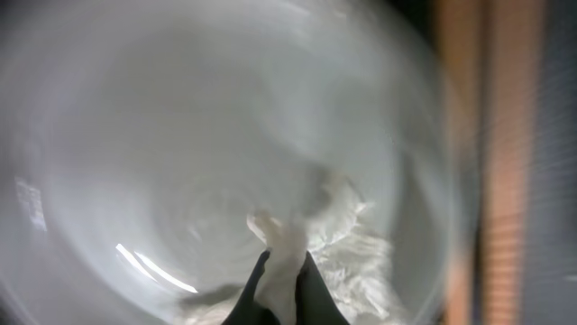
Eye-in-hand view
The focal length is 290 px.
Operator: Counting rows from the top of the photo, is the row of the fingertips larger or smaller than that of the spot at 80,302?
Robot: Smaller.
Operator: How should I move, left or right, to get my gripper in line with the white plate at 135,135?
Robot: left
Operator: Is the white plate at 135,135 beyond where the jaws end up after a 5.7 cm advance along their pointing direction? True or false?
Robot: False.
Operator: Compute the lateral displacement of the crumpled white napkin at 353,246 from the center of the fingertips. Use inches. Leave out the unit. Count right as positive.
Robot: +1.2
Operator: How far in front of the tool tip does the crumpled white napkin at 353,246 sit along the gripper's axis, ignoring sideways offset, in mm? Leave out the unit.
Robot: 31
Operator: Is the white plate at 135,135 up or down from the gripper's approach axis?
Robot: up
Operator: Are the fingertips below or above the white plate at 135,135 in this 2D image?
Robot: Below.
